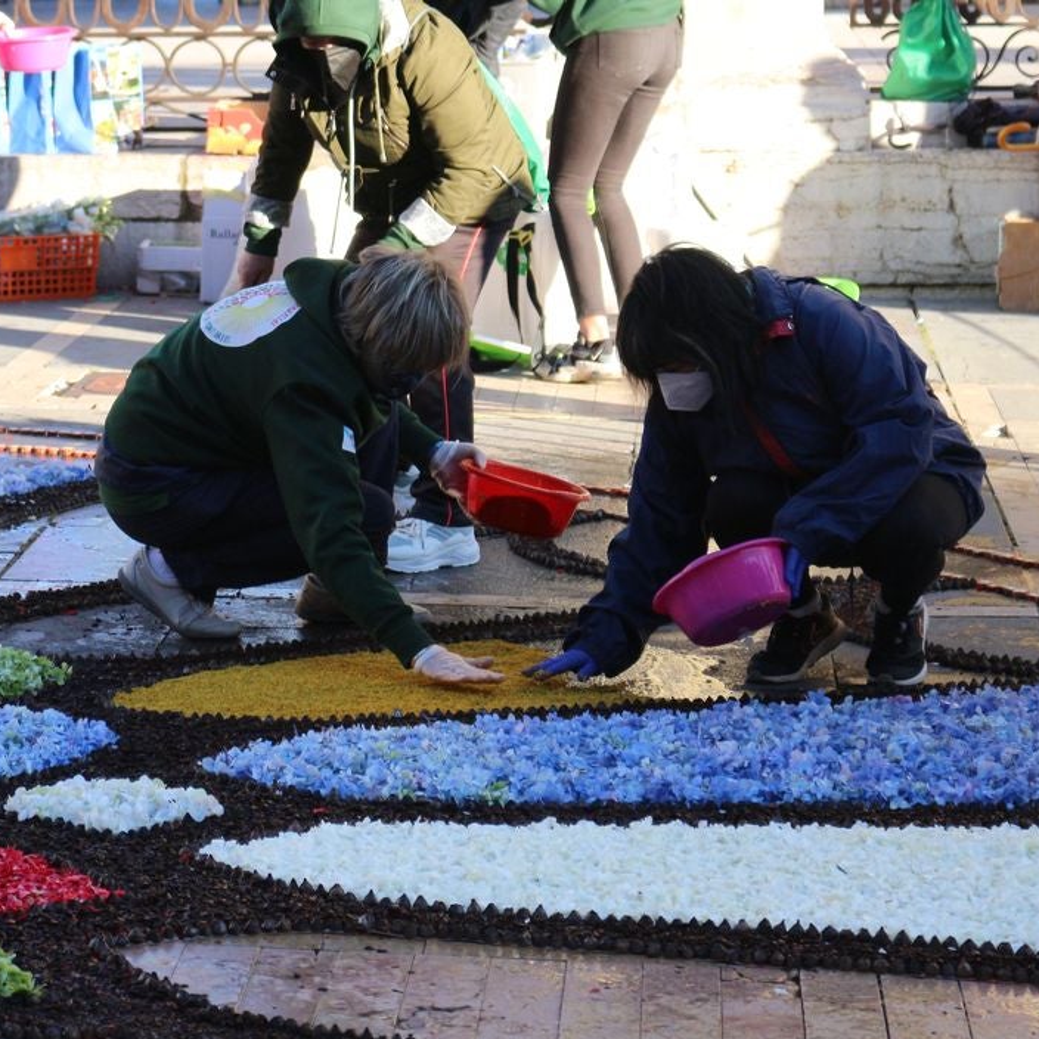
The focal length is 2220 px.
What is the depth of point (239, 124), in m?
9.75
